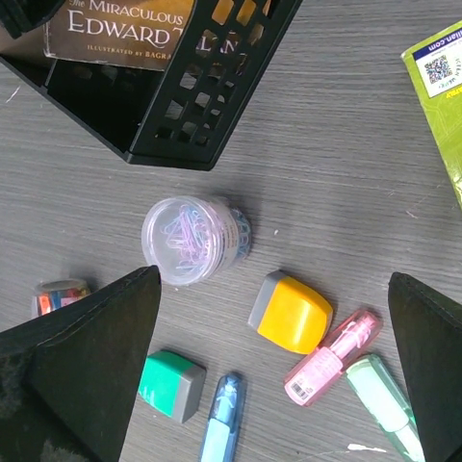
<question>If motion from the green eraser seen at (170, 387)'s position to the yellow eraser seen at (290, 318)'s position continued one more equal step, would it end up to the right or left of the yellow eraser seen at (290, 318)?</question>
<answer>Right</answer>
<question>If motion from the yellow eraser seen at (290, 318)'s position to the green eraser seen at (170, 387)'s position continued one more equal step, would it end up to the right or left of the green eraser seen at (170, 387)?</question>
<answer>Left</answer>
